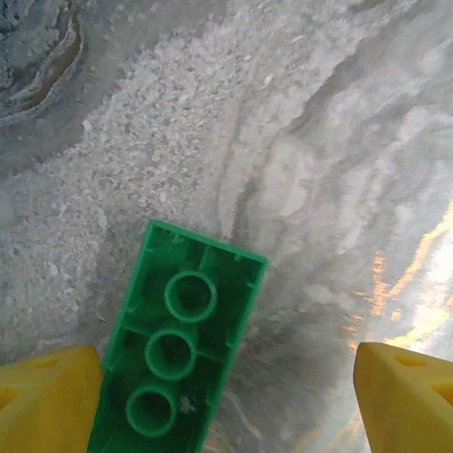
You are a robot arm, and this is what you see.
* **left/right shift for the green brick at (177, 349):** 1.3 centimetres to the left.
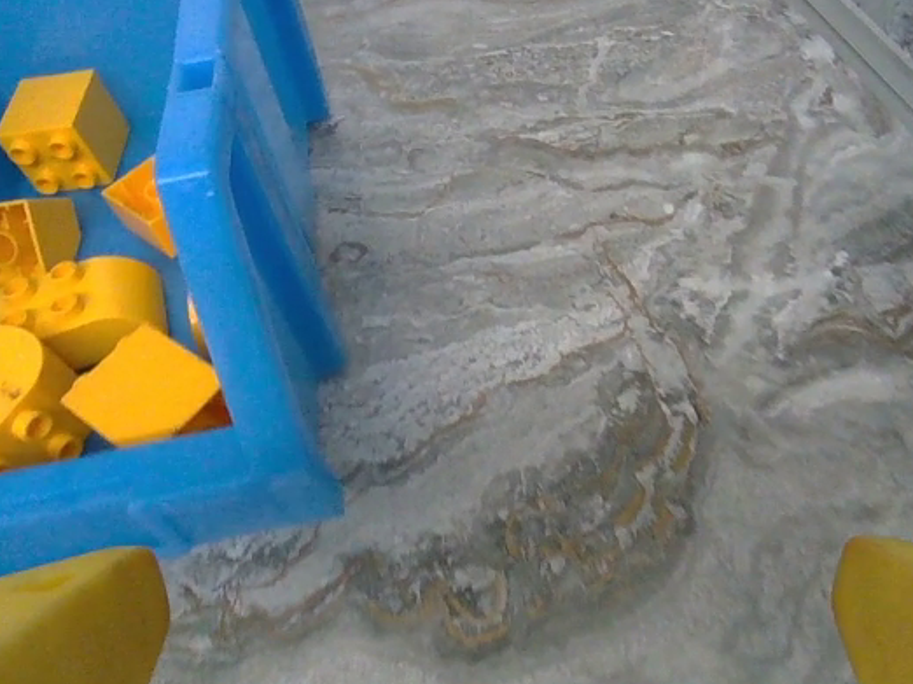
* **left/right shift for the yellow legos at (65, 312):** 13.9 centimetres to the left.
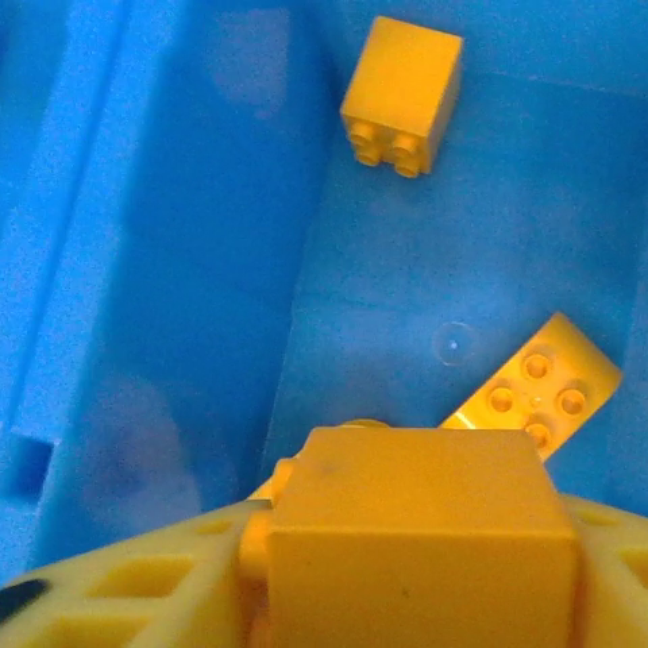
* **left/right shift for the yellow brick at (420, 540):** 0.1 centimetres to the right.
